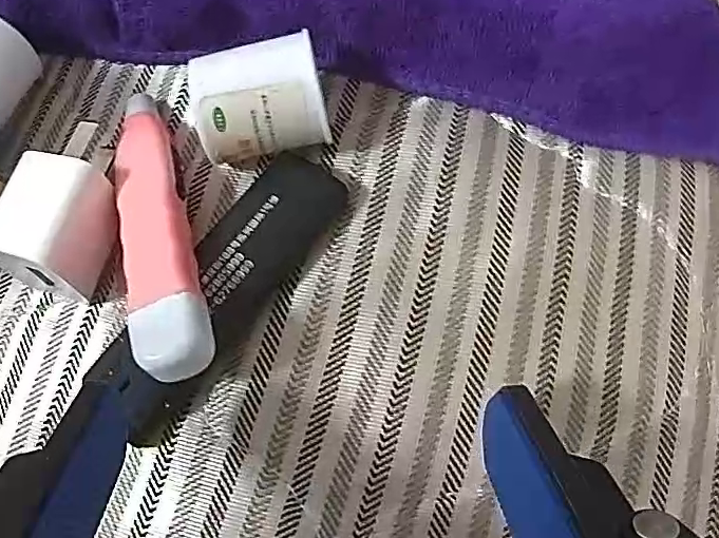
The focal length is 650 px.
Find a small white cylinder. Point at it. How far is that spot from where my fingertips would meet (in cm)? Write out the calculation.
Where the fingertips would meet: at (312, 406), depth: about 12.9 cm
Small white cylinder: at (260, 101), depth: about 14.6 cm
Forward = object depth - fingertip depth = 14.6 - 12.9 = 1.7 cm
Right of the fingertips: about -1.2 cm
Down from the fingertips: about -6.5 cm
Total distance = sqrt(forward^2 + right^2 + down^2) = sqrt(1.7^2 + (-1.2)^2 + (-6.5)^2) = 6.8 cm
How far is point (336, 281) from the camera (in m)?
0.150
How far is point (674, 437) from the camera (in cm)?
12.2
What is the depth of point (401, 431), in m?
0.133
